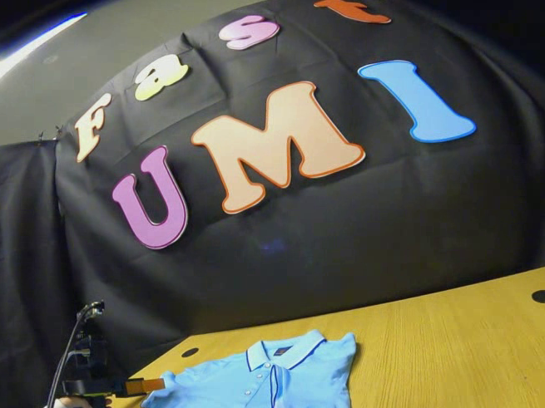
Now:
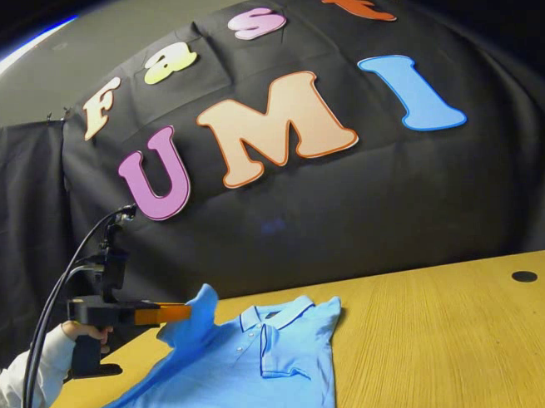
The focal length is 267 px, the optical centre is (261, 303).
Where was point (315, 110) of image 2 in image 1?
[317, 123]
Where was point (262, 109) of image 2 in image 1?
[260, 124]
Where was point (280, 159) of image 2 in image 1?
[282, 181]
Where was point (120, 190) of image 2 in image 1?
[115, 217]
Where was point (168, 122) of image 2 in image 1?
[161, 142]
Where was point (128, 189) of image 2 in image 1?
[123, 215]
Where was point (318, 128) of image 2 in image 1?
[321, 144]
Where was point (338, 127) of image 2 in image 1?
[342, 142]
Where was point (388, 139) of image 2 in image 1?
[396, 153]
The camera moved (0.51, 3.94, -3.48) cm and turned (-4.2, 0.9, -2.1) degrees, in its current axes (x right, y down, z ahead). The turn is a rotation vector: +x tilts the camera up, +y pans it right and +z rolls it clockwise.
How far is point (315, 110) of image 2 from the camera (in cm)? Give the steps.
Same point in image 1: (317, 123)
Lens distortion: too large to triangulate
Estimated depth: about 45.4 cm
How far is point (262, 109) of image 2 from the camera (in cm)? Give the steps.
Same point in image 1: (260, 124)
Lens distortion: too large to triangulate
Estimated depth: about 49.4 cm
